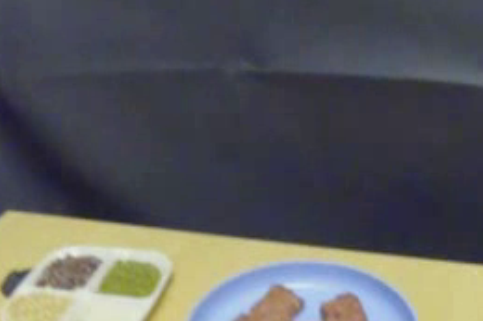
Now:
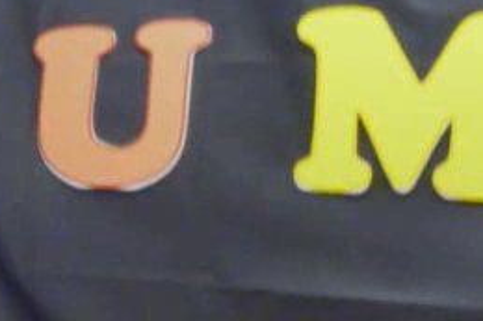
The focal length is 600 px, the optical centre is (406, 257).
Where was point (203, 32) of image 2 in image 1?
out of view
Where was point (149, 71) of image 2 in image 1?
out of view
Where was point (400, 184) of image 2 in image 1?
out of view
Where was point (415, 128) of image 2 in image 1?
out of view
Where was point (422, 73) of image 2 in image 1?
out of view
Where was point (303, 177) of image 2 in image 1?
out of view
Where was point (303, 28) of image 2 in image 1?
out of view
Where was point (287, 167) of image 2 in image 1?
out of view
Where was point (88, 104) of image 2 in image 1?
out of view
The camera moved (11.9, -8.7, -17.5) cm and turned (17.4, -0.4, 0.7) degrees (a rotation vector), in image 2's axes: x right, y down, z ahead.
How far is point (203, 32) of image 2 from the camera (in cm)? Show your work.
Same point in image 1: out of view, so can't triangulate
Estimated depth ≈ 82.5 cm
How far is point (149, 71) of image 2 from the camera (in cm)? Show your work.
Same point in image 1: out of view, so can't triangulate
Estimated depth ≈ 84.0 cm
